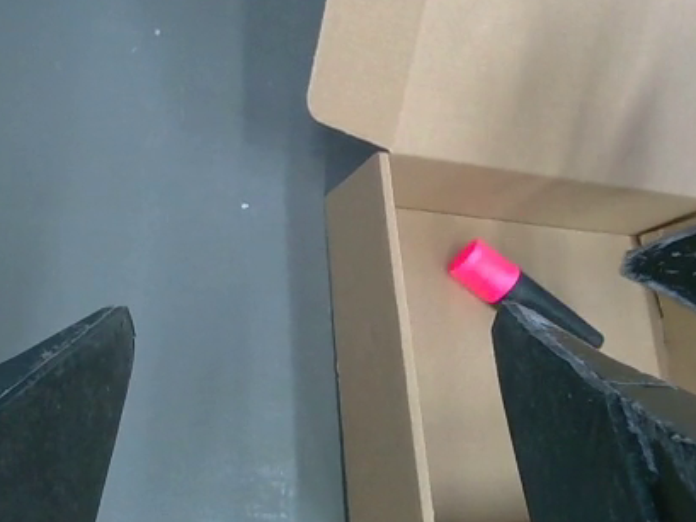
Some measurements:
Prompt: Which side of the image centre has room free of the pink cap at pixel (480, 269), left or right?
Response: left

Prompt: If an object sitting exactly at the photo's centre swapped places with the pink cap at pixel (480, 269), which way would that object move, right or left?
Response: right

